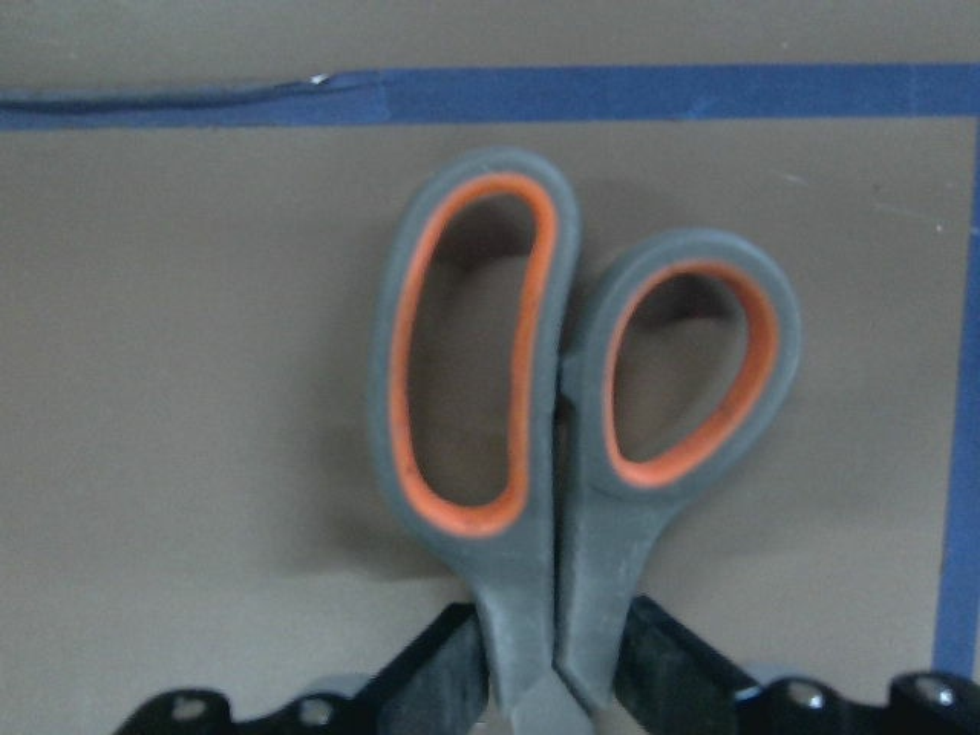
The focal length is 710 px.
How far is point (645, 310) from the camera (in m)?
0.135
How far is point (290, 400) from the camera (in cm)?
13.9
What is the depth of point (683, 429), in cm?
13.8
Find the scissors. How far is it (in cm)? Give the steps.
Position in the image: (553, 574)
Edges: (373, 338), (676, 513)
Size in the image = sqrt((676 - 373)^2 + (513 - 338)^2) = 350 px
True size ≈ 6.6 cm
Distance = focal length * true size / size in the image = 710 * 6.6 / 350 = 13.4 cm
